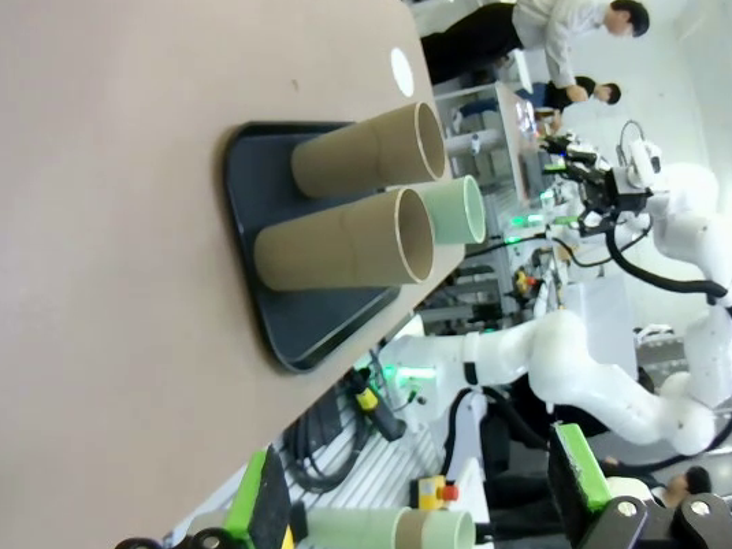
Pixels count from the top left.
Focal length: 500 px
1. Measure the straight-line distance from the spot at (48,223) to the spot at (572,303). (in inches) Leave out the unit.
96.9
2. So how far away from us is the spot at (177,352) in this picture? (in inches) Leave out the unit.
15.0
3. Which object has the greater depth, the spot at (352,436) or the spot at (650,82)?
spot at (650,82)
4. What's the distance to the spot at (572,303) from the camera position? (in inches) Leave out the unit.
94.2
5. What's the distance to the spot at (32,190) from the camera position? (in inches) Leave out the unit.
10.9
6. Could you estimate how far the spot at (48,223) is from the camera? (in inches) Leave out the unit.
11.3
